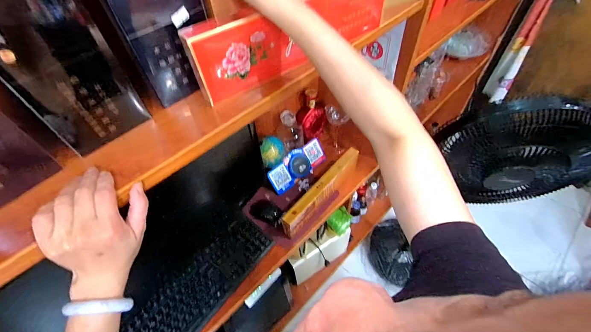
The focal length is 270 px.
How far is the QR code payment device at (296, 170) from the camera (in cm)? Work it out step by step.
Opposite edges: (270, 184), (322, 147)
Real size ≈ 21.5 cm
Size in pixels = sqrt((322 - 270)^2 + (184 - 147)^2) = 64 px
Depth = focal length * real size / size in pixels = 270 * 21.5 / 64 = 90.7 cm
